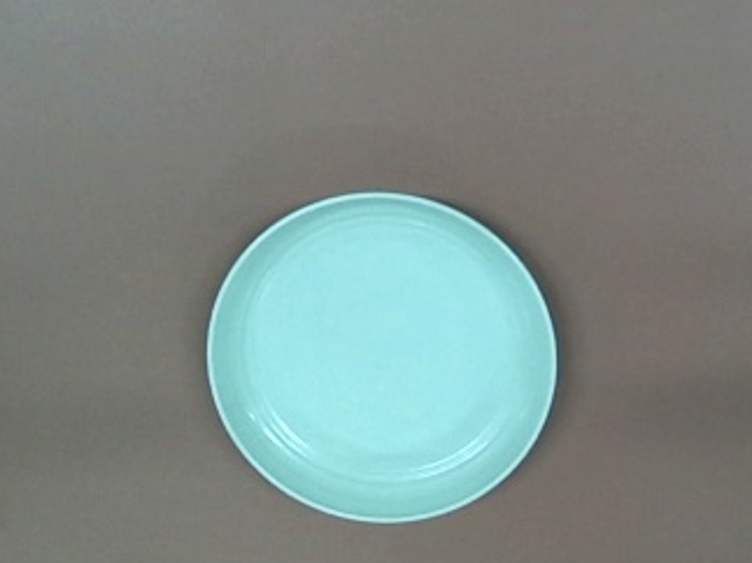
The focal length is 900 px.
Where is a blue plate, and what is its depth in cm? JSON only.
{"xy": [380, 336], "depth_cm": 52.9}
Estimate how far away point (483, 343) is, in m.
0.53
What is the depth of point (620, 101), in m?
0.50
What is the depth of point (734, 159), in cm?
50.6
